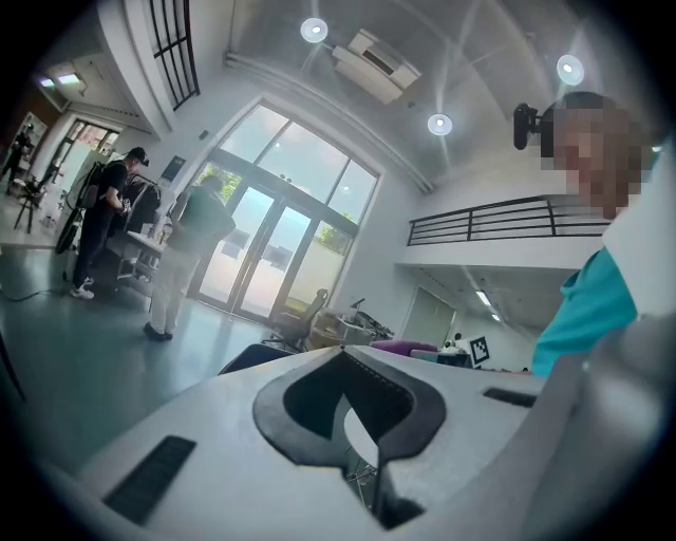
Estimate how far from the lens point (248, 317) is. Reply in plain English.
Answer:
The picture puts point (248, 317) at a depth of 277 cm.
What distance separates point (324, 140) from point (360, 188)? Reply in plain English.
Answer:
The distance of point (324, 140) from point (360, 188) is about 155 cm.
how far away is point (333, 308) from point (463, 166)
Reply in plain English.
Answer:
A straight line from point (463, 166) to point (333, 308) would be 492 cm long.
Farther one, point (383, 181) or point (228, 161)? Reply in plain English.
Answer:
Of point (383, 181) and point (228, 161), the more remote from the camera is point (383, 181).
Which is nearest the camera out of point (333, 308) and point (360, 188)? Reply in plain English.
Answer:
When point (333, 308) and point (360, 188) are compared by distance to the camera, the closer is point (333, 308).
